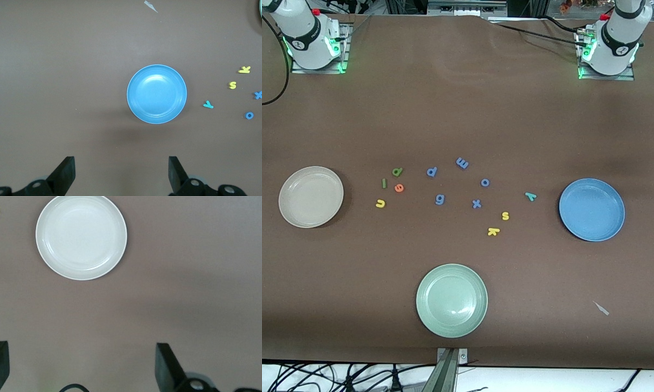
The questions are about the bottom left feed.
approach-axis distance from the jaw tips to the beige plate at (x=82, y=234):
0.410 metres
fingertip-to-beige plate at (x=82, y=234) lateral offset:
Left: 0.027 metres
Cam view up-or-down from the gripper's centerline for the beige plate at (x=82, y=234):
Up
